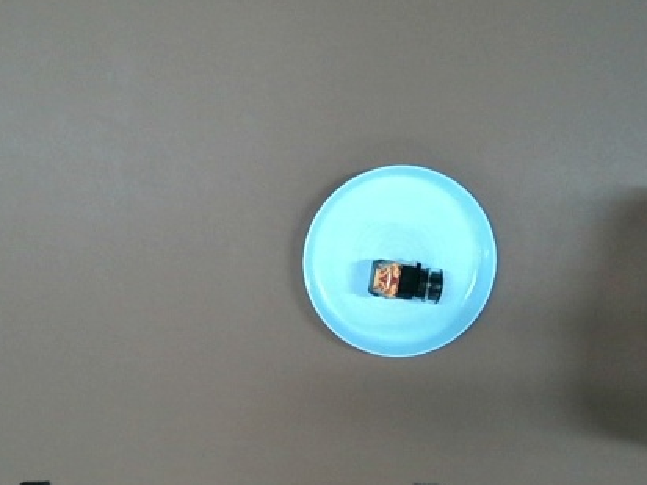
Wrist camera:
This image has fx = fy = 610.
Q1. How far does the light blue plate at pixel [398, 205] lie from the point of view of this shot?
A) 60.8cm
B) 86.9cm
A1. A

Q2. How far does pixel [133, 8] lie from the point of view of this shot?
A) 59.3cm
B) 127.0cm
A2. A

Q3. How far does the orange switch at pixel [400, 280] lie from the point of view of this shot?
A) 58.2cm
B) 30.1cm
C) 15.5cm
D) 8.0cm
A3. A

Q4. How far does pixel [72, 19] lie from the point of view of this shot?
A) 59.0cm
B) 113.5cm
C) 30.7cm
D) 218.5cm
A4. A

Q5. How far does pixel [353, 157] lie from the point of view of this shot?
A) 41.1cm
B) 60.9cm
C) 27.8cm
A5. B

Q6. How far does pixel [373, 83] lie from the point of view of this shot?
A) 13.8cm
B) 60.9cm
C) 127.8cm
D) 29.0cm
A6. B

